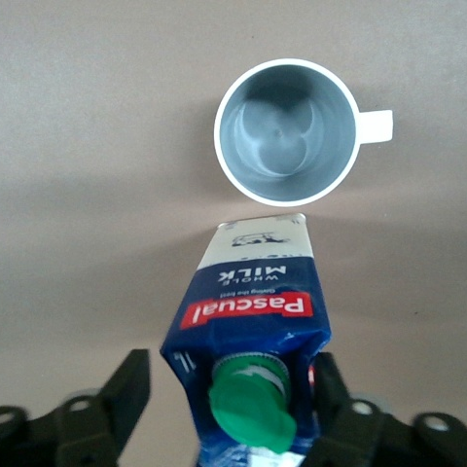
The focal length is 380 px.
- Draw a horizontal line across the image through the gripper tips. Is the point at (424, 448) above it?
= no
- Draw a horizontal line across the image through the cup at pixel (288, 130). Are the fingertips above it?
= no
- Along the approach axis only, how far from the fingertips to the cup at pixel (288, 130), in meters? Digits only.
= 0.150
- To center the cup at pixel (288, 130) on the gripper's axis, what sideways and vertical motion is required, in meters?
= right by 0.037, up by 0.135
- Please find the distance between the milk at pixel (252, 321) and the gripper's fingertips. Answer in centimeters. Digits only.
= 4.0
